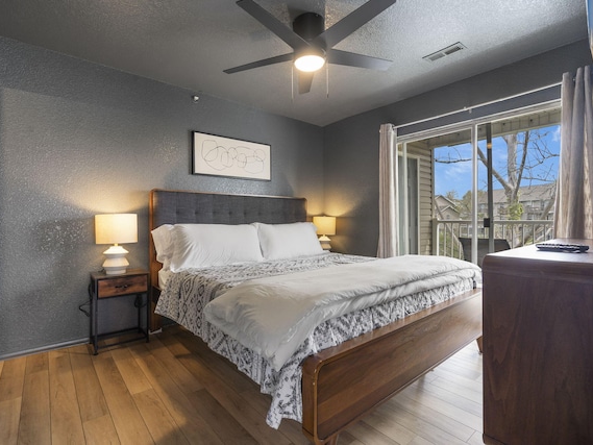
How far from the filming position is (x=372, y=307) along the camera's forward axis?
5.68ft

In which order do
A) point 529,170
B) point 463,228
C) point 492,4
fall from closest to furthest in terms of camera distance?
point 492,4
point 529,170
point 463,228

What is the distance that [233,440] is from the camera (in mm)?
1562

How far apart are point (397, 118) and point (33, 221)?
4038 mm

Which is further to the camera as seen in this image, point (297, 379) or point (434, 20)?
point (434, 20)

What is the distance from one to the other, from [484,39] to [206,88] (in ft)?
8.91

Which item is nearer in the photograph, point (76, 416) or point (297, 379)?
point (297, 379)

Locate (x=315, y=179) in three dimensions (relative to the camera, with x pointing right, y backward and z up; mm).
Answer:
(290, -4742, 672)

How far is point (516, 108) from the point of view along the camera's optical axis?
9.71ft

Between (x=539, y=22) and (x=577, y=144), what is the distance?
3.30 feet

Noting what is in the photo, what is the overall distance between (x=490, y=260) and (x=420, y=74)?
9.73 feet

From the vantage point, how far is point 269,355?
136cm

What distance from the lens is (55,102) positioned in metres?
2.61

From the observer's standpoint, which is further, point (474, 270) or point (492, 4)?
point (474, 270)

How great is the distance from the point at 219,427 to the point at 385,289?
1216mm

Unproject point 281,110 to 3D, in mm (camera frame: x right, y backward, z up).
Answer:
(-205, -4117, 1530)

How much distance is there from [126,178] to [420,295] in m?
2.87

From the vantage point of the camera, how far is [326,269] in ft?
7.27

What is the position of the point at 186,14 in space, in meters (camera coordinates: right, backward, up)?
(-0.81, -2.17, 1.52)

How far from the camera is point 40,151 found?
8.29 feet

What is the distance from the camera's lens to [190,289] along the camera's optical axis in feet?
7.56

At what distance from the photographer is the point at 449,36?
99.6 inches

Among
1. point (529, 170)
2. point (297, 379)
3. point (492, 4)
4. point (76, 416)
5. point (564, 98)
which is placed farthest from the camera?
point (529, 170)
